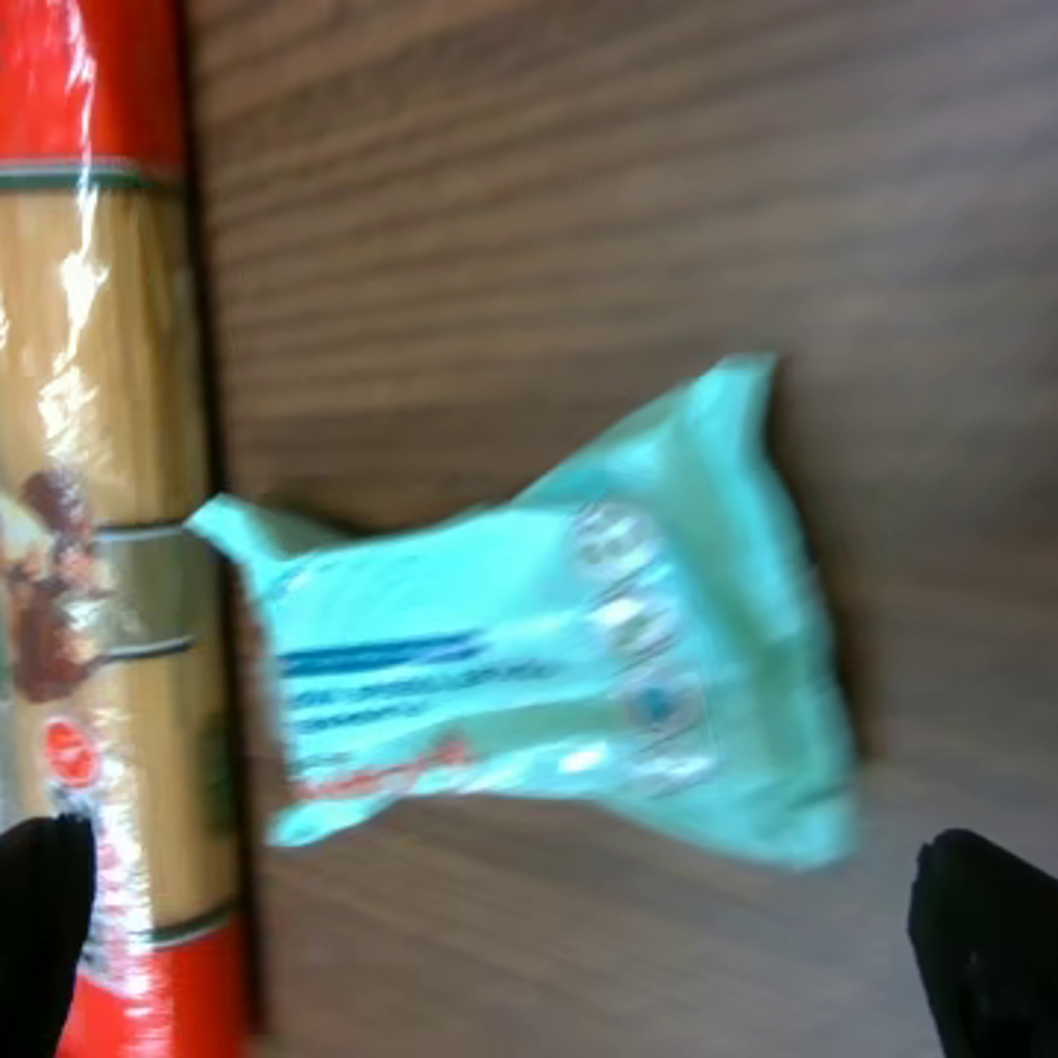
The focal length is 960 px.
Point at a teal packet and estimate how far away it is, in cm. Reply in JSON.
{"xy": [553, 648], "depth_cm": 16.5}
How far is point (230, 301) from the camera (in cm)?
22.1
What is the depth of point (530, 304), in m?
0.184
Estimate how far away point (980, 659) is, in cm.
15.6
